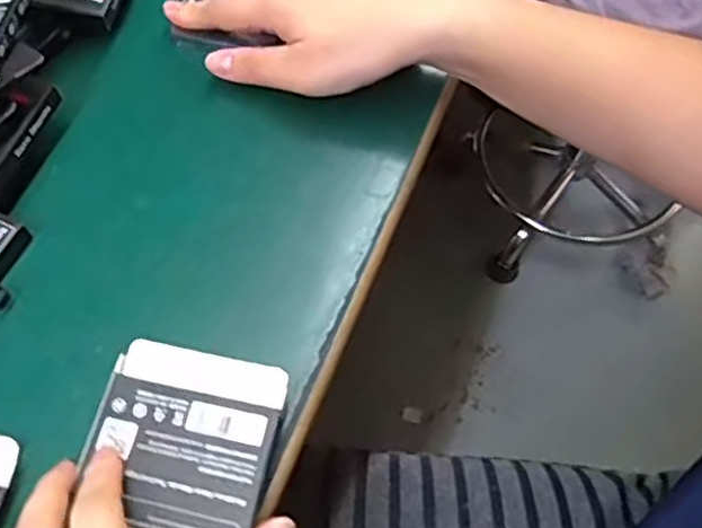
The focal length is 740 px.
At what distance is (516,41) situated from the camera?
0.36 m

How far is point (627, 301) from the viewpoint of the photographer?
1.11 m

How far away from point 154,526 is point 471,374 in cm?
81.4

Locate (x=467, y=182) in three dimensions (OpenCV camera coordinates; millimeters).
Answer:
(166, -120, 1090)

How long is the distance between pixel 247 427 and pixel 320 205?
0.403 ft

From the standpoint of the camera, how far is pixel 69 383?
12.69 inches

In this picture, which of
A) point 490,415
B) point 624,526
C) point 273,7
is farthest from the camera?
point 490,415

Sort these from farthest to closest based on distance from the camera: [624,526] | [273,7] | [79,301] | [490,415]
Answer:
[490,415] > [624,526] > [273,7] > [79,301]

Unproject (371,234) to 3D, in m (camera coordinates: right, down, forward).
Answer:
(0.009, -0.015, 0.370)

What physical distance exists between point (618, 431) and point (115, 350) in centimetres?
86.7

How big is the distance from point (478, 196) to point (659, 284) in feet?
0.92

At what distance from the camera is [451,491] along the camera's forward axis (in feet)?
1.51

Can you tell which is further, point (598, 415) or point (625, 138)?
point (598, 415)

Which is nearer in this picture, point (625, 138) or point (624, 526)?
point (625, 138)

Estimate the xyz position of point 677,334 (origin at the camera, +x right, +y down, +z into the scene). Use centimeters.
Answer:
(45.3, 9.7, 108.6)

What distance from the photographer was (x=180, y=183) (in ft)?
1.24

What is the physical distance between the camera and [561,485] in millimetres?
483

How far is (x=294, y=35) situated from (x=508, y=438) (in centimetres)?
77.8

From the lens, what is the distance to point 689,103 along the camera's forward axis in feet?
1.17

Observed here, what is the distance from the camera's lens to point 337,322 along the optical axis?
34.7 centimetres

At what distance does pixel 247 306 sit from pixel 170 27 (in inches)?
7.17

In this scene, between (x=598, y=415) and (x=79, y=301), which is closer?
(x=79, y=301)

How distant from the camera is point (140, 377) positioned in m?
0.32
